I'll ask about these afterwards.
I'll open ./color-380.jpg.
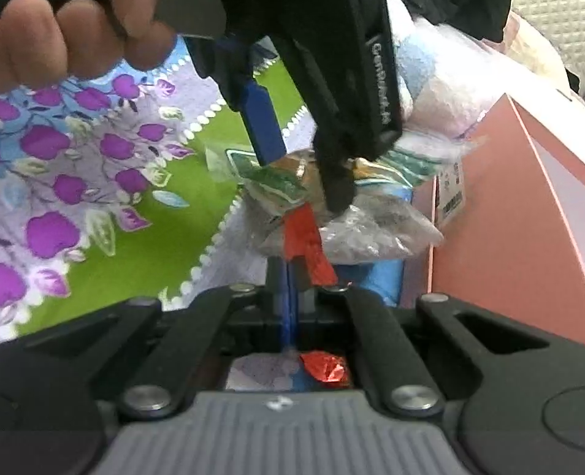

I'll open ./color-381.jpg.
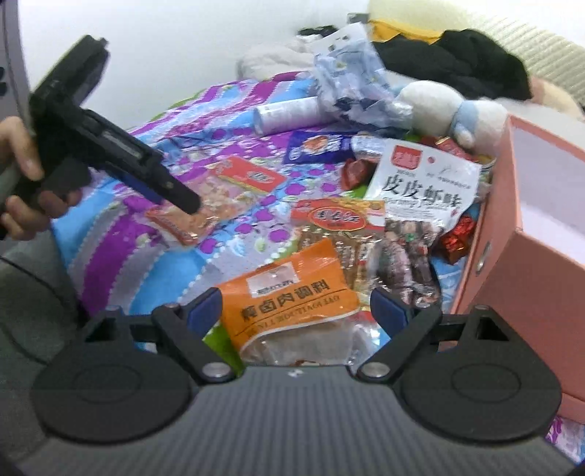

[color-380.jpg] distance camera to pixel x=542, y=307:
149 millimeters
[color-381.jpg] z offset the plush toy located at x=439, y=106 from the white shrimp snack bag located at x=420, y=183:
107 millimeters
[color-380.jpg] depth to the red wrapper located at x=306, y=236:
149 millimeters
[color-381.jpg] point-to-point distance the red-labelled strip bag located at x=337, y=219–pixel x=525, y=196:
308 millimeters
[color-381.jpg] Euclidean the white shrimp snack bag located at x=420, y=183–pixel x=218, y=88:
705 millimeters
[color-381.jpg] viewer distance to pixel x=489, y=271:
118 millimeters
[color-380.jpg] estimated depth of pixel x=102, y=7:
126 millimeters
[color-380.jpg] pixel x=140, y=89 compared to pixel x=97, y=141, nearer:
pixel x=97, y=141
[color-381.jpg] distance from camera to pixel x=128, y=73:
902 millimeters
